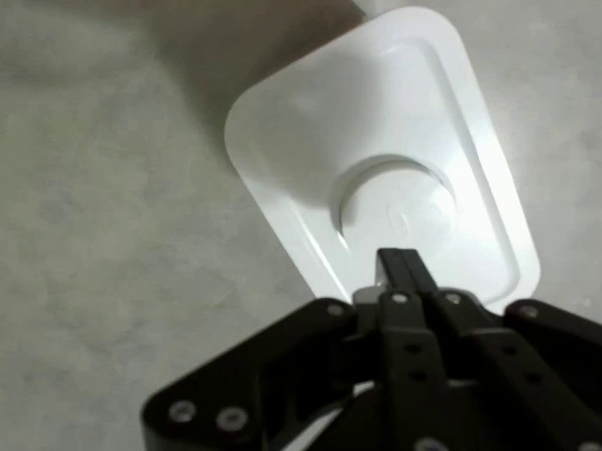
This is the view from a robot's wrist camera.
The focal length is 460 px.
Operator: Please tell me the depth of the white lid seen at (350,122) as seen from the camera. (in metres) Leave out the unit.
Robot: 0.20
Operator: What depth does the camera see the round white button seen at (400,210) at, in metres? Leave out the unit.
Robot: 0.21
Operator: Is the point at (565,54) set back farther from the camera than the point at (288,432)? Return a boolean.
Robot: true
Operator: Report the depth value at the point at (34,226). (in metres) Leave out the unit.
Robot: 0.41
Operator: I'm trying to tell which is farther from the camera, the point at (170,380) or the point at (215,45).
Robot: point at (170,380)
Operator: I'd like to know how much farther the point at (565,99) is than the point at (394,337) from where the camera is. (in metres) Leave out the unit.
Robot: 0.25
